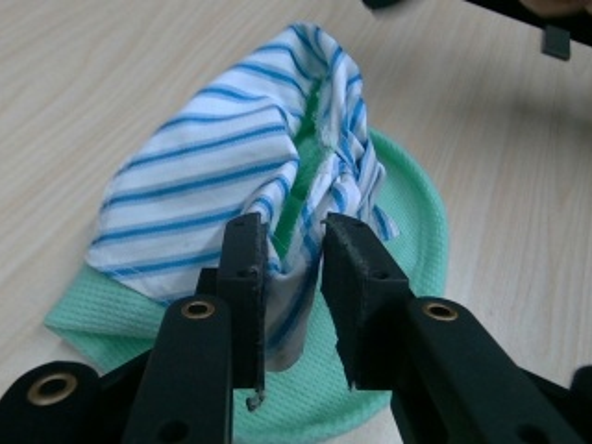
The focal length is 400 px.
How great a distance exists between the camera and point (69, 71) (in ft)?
0.772

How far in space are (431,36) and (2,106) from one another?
0.311 metres

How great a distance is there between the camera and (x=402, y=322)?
74mm

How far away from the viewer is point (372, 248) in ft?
0.280

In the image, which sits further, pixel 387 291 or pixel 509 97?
pixel 509 97

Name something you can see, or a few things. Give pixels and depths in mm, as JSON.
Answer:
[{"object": "striped cloth", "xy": [209, 185], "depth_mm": 123}, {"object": "green cloth", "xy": [413, 213], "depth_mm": 219}]

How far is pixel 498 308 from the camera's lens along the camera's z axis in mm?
202

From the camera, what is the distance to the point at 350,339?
79mm

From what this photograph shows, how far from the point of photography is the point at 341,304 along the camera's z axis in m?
0.085

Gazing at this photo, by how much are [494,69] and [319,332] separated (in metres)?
0.262

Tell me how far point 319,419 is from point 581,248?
17.8 centimetres

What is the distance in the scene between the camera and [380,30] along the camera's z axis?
32.3 cm

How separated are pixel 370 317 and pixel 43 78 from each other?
9.74 inches

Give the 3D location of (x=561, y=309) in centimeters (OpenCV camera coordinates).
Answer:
(13.0, 4.3, 20.9)

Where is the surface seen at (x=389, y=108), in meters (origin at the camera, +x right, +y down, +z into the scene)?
(0.061, -0.075, 0.273)

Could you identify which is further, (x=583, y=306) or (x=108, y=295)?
(x=583, y=306)

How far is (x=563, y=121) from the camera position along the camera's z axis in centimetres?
29.8

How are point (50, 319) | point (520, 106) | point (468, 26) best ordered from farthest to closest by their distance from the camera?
point (468, 26)
point (520, 106)
point (50, 319)
